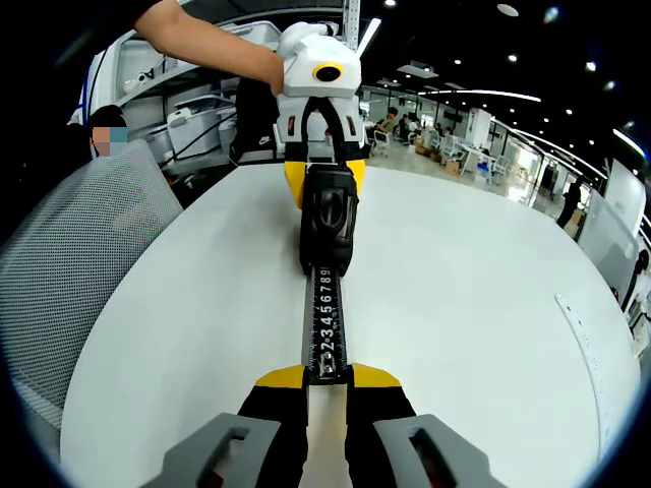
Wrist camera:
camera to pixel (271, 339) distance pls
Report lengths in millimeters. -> Around 146mm.
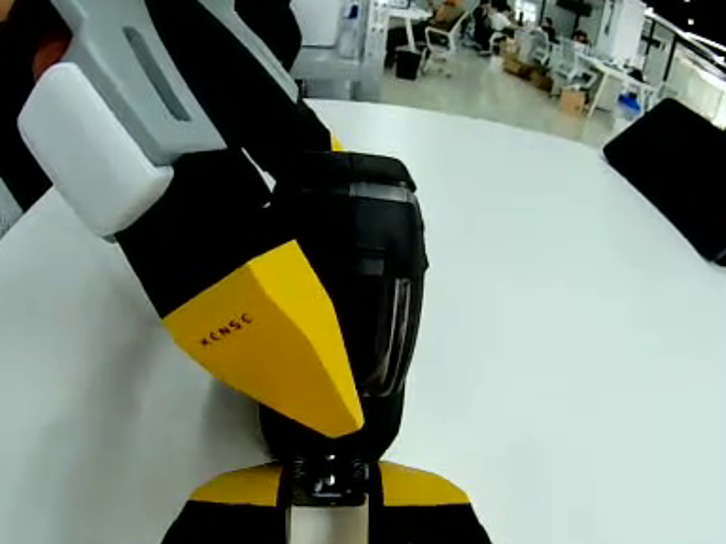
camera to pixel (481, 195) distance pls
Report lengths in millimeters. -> Around 316mm.
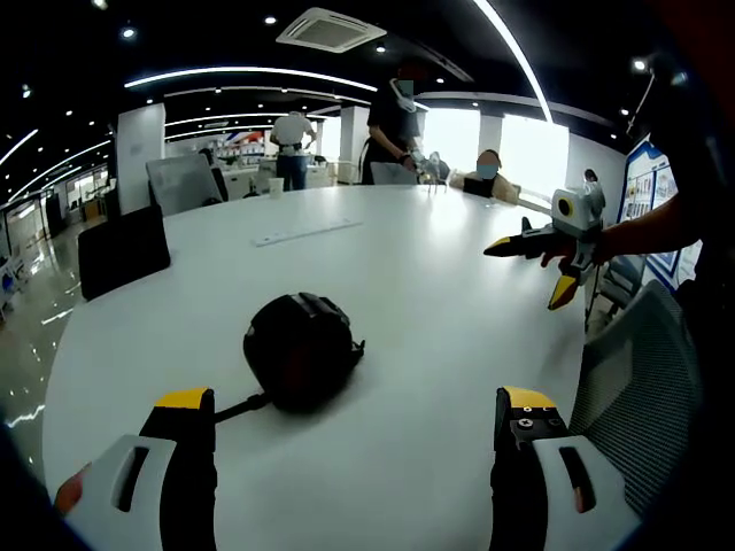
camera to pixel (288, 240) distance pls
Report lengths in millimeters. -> Around 516mm.
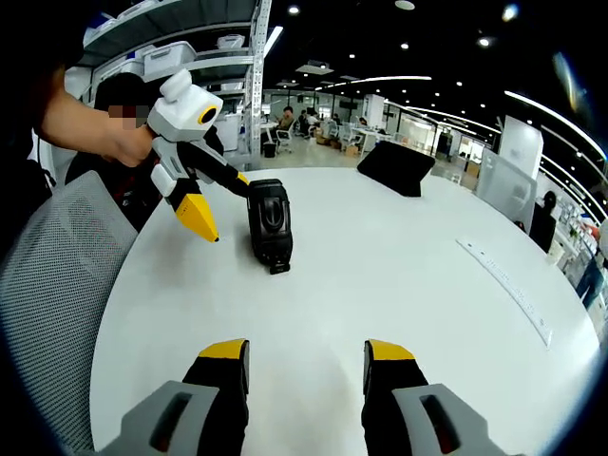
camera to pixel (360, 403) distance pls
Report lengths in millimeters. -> Around 112mm.
